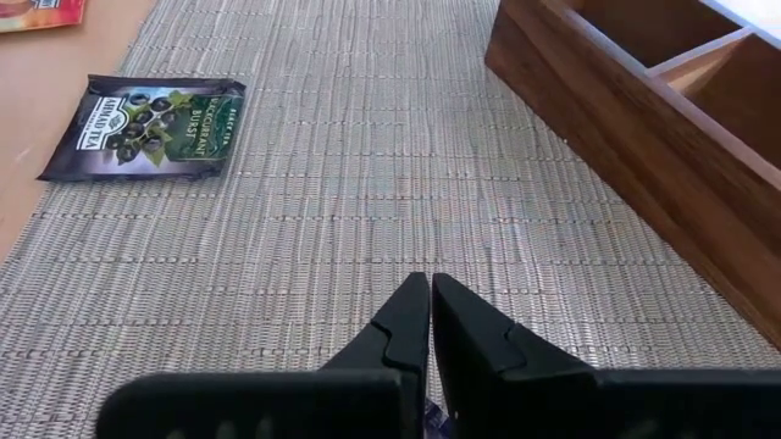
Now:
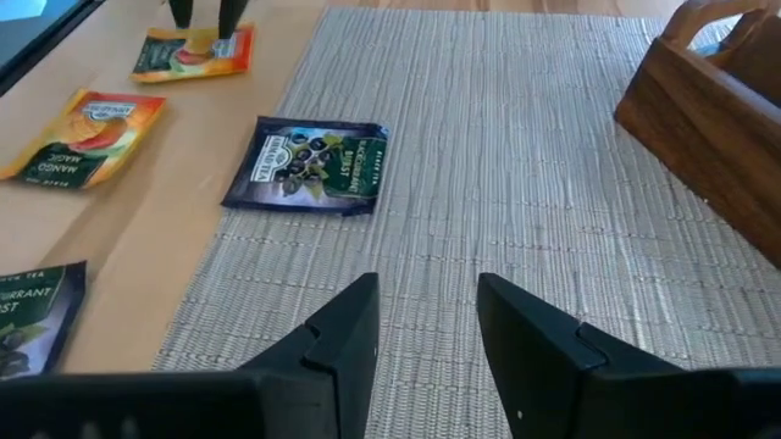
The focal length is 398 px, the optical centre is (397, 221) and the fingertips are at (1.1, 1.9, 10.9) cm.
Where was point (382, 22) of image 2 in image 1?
out of view
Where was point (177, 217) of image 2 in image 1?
out of view
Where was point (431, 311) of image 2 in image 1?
[283, 274]
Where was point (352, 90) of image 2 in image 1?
[207, 44]
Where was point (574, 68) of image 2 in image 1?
[448, 14]
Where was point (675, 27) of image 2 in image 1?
out of view
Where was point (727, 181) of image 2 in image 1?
[582, 121]
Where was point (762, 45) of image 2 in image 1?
out of view
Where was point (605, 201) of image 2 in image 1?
[471, 147]
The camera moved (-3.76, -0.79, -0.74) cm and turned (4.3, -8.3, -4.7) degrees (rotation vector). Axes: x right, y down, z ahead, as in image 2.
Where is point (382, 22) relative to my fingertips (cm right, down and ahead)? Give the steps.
Match in image 1: out of view, so can't triangulate
Estimated depth ~ 29.6 cm
Right of the camera ~ -1.1 cm
Down from the camera ~ -15.0 cm
From the fingertips = (right, down, depth) - fingertips = (-1.1, -15.0, 29.6) - (1.1, 1.9, 10.9) = (-2.2, -16.9, 18.7) cm
Is that point where the fingertips would close? no
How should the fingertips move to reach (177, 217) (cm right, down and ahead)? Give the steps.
Match in image 1: out of view, so can't triangulate
Estimated depth ~ 19.3 cm
Right of the camera = (x - centre x) * depth / focal length = (177 - 397) * 19.3 / 398 = -10.7 cm
Down from the camera = (y - centre y) * depth / focal length = (217 - 221) * 19.3 / 398 = -0.2 cm
From the fingertips = (right, down, depth) - fingertips = (-10.7, -0.2, 19.3) - (1.1, 1.9, 10.9) = (-11.8, -2.1, 8.4) cm
Is that point where the fingertips would close? no
